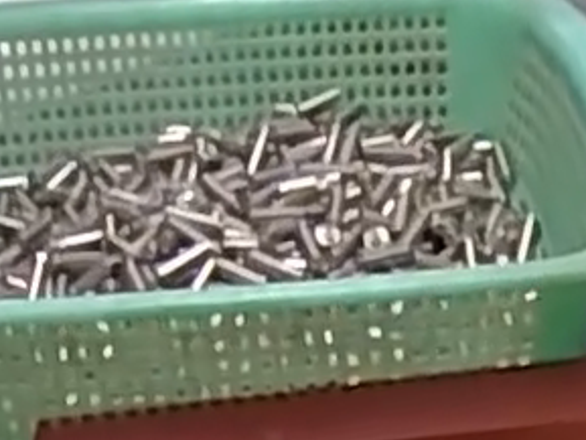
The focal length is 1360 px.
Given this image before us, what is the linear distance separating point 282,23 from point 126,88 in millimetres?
69

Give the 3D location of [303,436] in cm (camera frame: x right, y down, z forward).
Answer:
(0.3, 5.9, 36.8)

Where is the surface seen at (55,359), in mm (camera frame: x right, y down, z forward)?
(-64, 38, 371)

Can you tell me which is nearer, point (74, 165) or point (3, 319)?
point (3, 319)

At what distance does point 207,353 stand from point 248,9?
20.6 cm

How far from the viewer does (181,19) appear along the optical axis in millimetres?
538

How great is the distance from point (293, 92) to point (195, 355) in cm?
19.6

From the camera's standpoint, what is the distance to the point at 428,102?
0.549m

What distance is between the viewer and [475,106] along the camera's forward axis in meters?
0.538

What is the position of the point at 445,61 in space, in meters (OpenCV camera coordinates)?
(0.061, -0.063, 0.542)

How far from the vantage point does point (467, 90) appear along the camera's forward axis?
54.2 centimetres

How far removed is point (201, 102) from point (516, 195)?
0.131m

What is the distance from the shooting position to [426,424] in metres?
0.367

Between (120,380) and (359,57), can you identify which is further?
(359,57)

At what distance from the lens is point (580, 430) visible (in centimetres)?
36.7

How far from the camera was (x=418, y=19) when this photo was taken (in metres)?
0.530

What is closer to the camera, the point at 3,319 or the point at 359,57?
the point at 3,319

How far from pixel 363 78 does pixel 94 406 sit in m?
0.213

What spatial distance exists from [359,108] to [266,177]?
0.086 metres

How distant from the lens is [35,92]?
546 mm

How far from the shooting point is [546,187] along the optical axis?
0.508m
